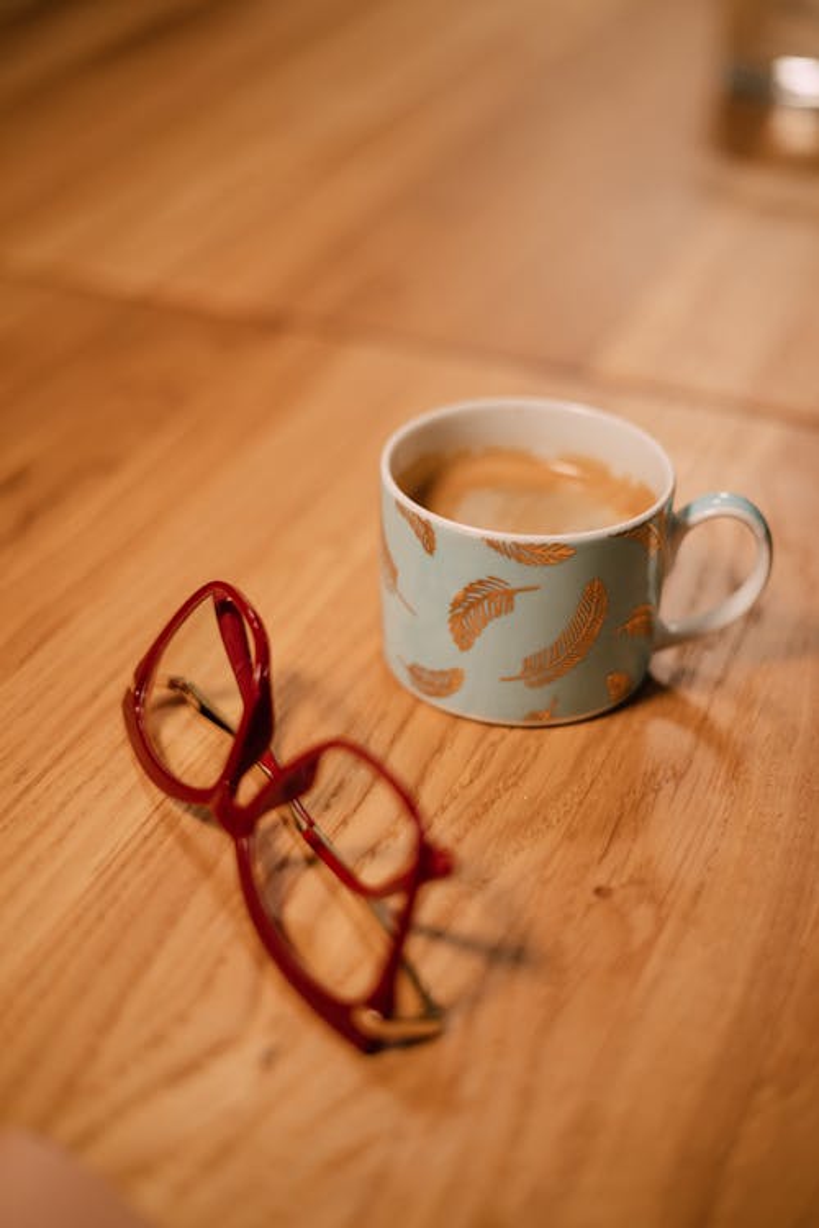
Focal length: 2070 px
(1) How wide is the coffee mug located at (544, 578), for grasping purposes, in cm? Leave out the unit.
Solution: 11.0
(2) What's the overall length of the eyeglasses, in cm? Leave out the unit.
Solution: 13.1
(3) Is the mug rim nearer the camera than the red eyeglass frame, or is it the reverse?
Solution: red eyeglass frame
(4) Compute the depth of the eyeglasses in camera coordinates. In cm, please. Leave out the unit.
Solution: 56.9
(5) Roughly how long would you say the mug rim is, in cm? Leave out the unit.
Solution: 8.7
(6) i need the depth for the coffee mug located at (544, 578)
In cm, please. Leave out the unit.
Solution: 56.3
